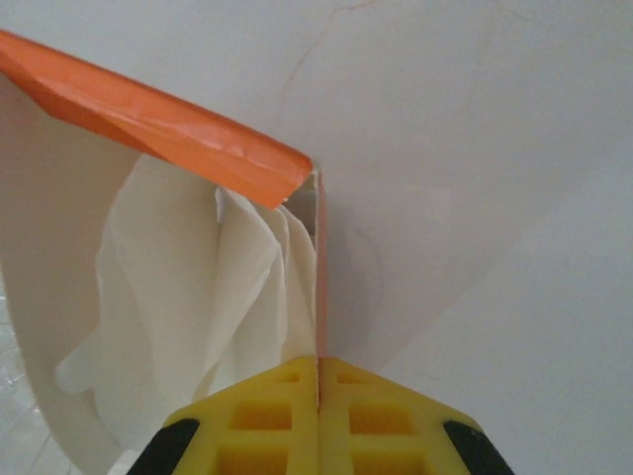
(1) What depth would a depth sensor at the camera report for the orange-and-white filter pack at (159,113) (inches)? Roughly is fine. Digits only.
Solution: 3
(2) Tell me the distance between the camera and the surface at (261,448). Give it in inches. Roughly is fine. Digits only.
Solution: 2
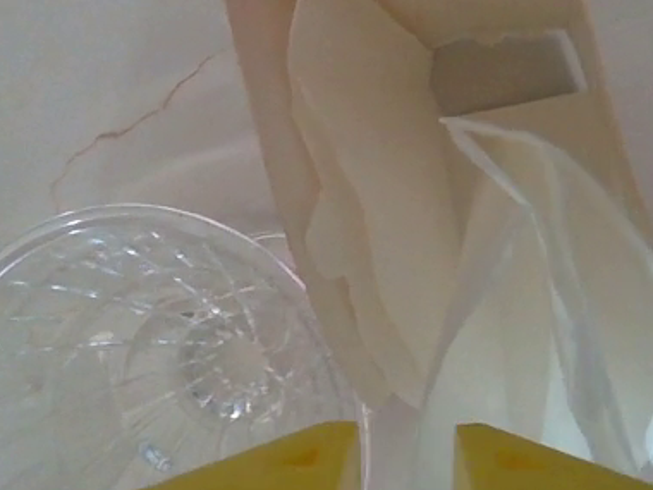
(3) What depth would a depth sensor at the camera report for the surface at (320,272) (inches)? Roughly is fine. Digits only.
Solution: 5
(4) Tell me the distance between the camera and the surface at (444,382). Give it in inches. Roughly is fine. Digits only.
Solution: 9
